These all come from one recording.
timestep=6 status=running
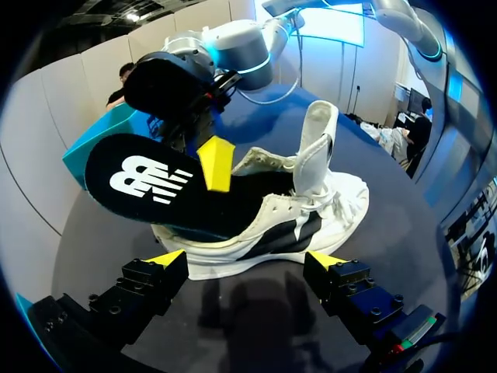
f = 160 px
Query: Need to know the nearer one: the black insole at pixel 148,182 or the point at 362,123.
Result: the black insole at pixel 148,182
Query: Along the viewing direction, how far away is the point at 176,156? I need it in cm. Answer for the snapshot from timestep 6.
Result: 10.6 centimetres
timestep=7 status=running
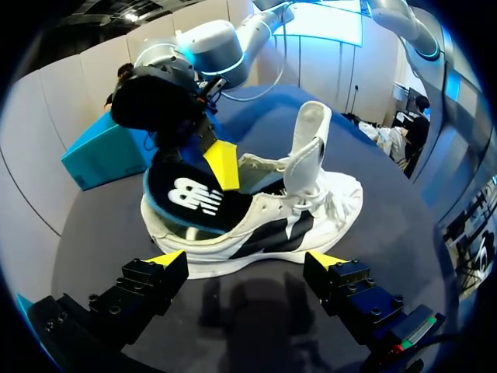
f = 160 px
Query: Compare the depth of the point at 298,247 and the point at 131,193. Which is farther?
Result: the point at 131,193
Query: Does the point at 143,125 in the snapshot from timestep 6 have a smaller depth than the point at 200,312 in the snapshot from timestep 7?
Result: no
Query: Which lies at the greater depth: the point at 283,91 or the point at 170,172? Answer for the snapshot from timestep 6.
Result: the point at 283,91
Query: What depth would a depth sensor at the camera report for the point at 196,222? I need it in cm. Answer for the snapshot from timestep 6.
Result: 10.9 centimetres
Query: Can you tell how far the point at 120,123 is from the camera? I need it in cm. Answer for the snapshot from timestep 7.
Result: 12.1 centimetres
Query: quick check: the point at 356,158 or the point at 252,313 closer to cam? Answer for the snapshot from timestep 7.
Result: the point at 252,313
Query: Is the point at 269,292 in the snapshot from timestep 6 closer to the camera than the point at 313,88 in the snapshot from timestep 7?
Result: yes
